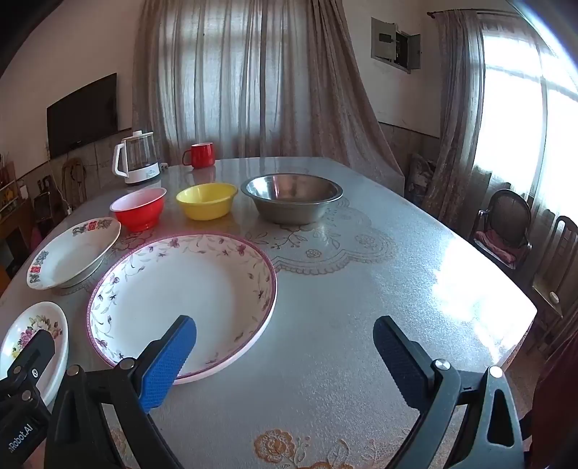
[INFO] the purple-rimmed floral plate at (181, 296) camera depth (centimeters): 21.7
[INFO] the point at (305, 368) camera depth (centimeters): 16.3
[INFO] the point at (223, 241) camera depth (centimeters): 27.7
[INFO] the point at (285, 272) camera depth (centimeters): 26.5
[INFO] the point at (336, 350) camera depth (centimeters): 17.7
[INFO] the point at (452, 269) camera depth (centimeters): 27.7
